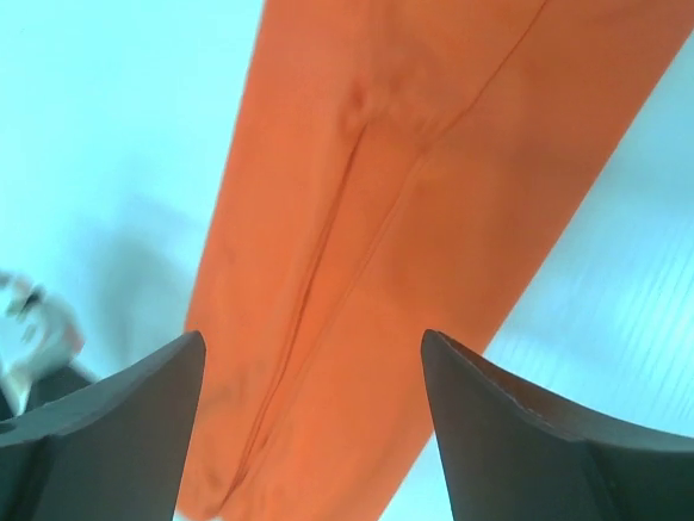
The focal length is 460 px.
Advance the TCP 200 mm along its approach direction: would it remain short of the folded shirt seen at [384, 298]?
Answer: no
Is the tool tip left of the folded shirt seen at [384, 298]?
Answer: yes
